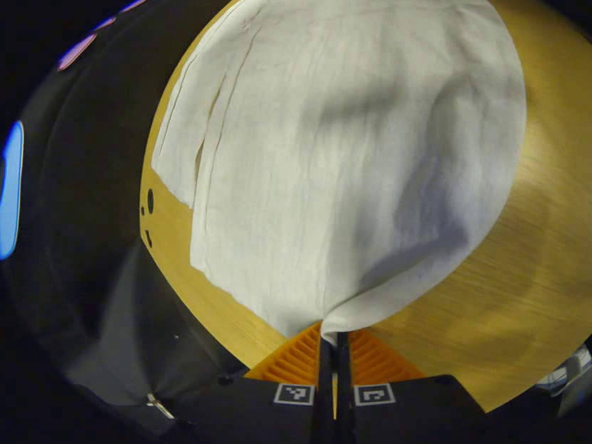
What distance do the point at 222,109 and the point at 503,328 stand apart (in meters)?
0.324

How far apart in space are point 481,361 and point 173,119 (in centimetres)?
50.6

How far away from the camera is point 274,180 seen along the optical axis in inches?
6.69

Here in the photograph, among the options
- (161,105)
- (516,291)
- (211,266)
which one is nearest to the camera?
(516,291)

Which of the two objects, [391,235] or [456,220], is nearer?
[456,220]

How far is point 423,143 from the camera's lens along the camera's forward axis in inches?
3.86

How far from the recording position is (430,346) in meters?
0.104

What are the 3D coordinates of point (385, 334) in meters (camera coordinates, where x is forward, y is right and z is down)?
(0.124, 0.056, 0.084)

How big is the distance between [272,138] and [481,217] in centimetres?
15.6

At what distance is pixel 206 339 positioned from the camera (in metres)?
0.536

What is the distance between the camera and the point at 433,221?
98 millimetres

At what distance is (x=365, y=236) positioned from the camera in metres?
0.124

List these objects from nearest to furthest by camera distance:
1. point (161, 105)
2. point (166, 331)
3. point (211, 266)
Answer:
point (211, 266) < point (161, 105) < point (166, 331)

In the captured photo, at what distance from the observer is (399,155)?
0.108 m

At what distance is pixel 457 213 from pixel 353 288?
0.078 metres

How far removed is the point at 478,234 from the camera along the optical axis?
0.274ft

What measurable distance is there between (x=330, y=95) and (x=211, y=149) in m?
0.155

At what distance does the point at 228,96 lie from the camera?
0.212m

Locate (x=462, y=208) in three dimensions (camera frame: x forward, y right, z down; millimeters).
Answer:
(87, 78, -8)

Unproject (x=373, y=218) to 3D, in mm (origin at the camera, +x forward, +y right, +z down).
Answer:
(120, 43, -3)

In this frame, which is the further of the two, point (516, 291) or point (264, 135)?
point (264, 135)

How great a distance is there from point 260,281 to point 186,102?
0.327m

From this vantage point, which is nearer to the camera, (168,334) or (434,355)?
(434,355)
